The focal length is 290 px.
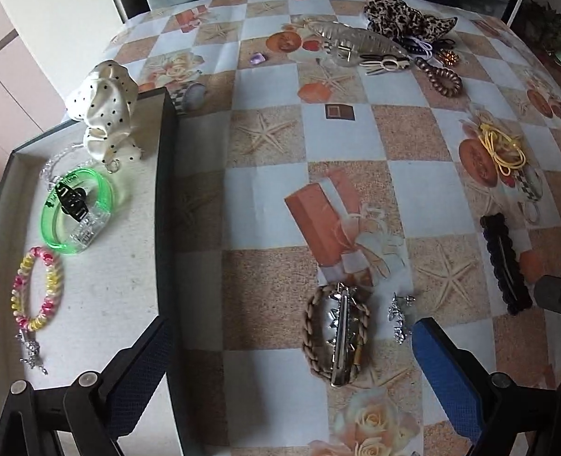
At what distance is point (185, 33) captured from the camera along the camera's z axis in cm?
31.6

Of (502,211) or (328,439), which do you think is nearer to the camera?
(328,439)

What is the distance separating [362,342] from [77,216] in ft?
0.769

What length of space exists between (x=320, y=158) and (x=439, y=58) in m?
0.235

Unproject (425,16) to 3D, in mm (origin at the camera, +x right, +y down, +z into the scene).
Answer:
(176, -266, 249)

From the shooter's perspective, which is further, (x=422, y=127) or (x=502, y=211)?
(x=422, y=127)

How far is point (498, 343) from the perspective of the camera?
15.2 centimetres

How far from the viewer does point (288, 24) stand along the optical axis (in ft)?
0.999

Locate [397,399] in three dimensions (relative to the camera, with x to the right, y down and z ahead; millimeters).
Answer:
(74, 109, 147)

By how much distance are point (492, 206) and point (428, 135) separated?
0.086m

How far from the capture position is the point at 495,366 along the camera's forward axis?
145 millimetres

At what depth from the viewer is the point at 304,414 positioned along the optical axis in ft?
0.490

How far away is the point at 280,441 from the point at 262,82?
0.985 ft

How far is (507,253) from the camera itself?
0.170 meters

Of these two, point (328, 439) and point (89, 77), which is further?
point (89, 77)

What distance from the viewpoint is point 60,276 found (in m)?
0.184

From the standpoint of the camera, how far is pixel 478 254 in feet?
0.587

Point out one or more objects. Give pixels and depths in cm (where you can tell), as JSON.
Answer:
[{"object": "braided brown hair clip", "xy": [337, 332], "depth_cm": 16.3}, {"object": "polka-dot scrunchie", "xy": [110, 105], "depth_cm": 16.6}, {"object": "pink-yellow spiral bracelet", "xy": [36, 286]}, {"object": "small purple gem", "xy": [258, 57], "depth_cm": 27.5}, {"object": "green bangle", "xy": [75, 212]}]
